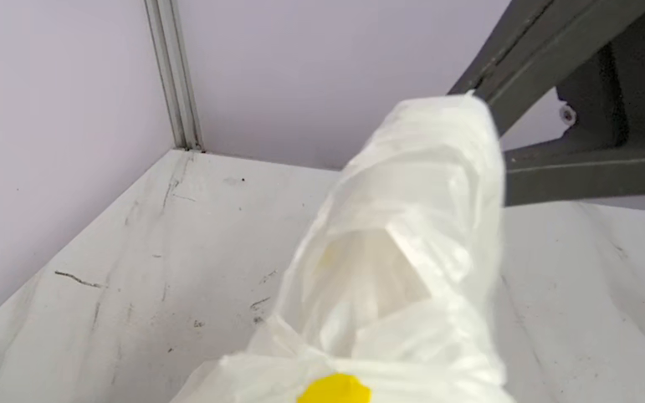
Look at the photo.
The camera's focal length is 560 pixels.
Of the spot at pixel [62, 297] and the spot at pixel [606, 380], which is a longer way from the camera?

The farther one is the spot at pixel [62, 297].

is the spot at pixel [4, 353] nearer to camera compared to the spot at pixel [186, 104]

yes

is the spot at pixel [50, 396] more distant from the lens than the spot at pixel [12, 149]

no

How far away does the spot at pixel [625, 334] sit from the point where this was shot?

19.7 inches.

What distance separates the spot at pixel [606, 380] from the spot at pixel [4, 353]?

I'd say 19.7 inches.

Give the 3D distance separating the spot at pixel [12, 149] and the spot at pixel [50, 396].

About 10.4 inches, straight-line.

